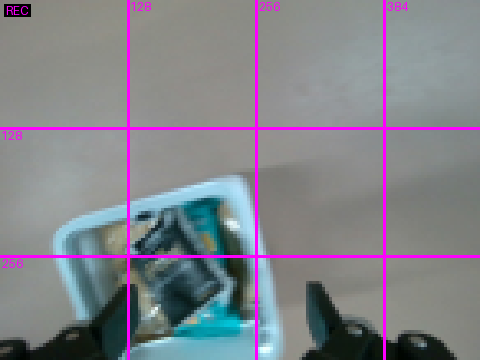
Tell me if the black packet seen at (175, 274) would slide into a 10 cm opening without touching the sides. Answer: yes
